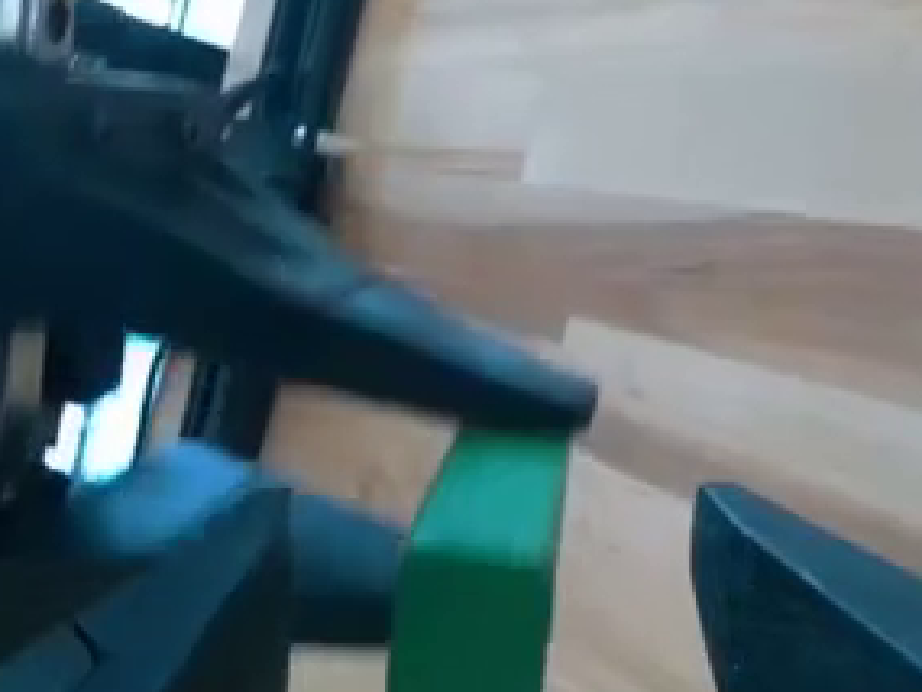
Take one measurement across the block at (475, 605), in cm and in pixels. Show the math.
True size ≈ 1.6 cm
Edges: (395, 597), (553, 614)
Size in pixels = sqrt((553 - 395)^2 + (614 - 597)^2) = 159 px
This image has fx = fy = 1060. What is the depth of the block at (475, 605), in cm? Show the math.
Distance = focal length * true size / size in pixels = 1060 * 1.6 / 159 = 10.7 cm
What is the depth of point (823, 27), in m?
0.297
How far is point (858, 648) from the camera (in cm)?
7.4
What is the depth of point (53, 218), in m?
0.136
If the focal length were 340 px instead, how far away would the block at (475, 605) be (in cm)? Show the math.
Distance = focal length * true size / size in pixels = 340 * 1.6 / 159 = 3.4 cm
